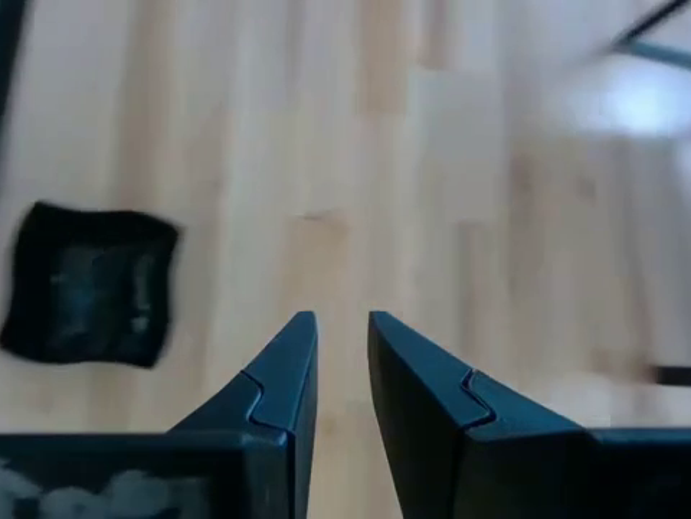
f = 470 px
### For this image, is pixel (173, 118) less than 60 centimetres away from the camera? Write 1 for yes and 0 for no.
1

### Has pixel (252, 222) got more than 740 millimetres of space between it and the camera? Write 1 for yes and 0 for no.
0

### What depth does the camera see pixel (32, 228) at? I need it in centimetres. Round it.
24 centimetres

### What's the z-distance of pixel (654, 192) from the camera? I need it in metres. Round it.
0.44 metres

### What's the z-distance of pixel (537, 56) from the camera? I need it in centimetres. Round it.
43 centimetres

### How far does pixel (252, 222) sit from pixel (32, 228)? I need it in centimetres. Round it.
13 centimetres

